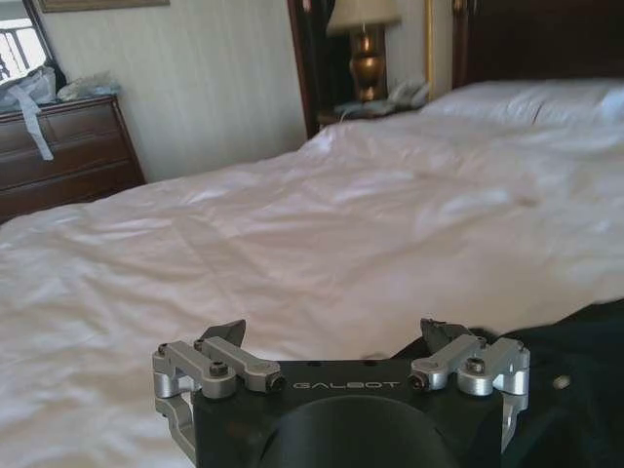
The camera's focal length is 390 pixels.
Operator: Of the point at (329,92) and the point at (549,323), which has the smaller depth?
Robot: the point at (549,323)
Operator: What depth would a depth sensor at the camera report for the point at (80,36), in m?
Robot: 2.61m
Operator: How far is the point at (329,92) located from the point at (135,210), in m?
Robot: 2.74m
